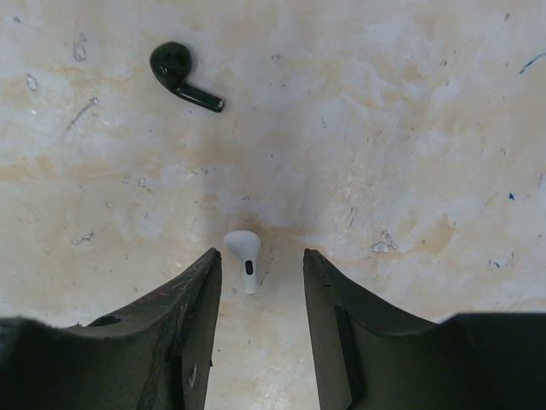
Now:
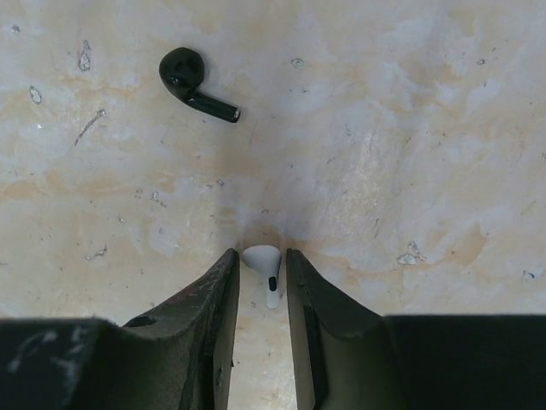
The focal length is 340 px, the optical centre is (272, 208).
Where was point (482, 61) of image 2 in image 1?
[444, 63]
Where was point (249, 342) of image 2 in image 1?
[229, 330]
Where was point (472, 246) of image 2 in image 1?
[441, 235]
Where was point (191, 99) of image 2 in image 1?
[178, 88]
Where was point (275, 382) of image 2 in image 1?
[254, 371]
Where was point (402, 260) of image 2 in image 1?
[375, 249]
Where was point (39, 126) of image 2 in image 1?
[33, 112]
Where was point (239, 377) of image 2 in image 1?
[219, 366]
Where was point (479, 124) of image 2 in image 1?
[443, 120]
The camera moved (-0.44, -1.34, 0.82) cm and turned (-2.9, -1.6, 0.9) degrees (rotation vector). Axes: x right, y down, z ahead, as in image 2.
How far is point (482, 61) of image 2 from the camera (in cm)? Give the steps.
In image 1: (444, 63)
Lens distortion: small
With the camera's turn undone = (444, 63) rotated by (2.9, 1.6, -0.9) degrees = (458, 37)
Disparity in x = 458 − 482 = -24 px
Pixels from centre = 458 − 272 = 186 px
Depth = (focal length × move right − pixels from centre × move ahead) ÷ disparity = (340 × (-0.44) − 186 × 0.82) ÷ (-24) = (-149.6 − 152.52) ÷ (-24) = -302.12 ÷ (-24) = 12.6 cm
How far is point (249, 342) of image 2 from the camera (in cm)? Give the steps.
In image 1: (229, 330)
Lens distortion: small
With the camera's turn undone = (229, 330) rotated by (2.9, 1.6, -0.9) degrees = (241, 311)
Disparity in y = 311 − 342 = -31 px
Pixels from centre = 311 − 208 = 103 px
Depth = (focal length × move down − pixels from centre × move ahead) ÷ disparity = (340 × (-1.34) − 103 × 0.82) ÷ (-31) = (-455.6 − 84.46) ÷ (-31) = -540.06 ÷ (-31) = 17.4 cm
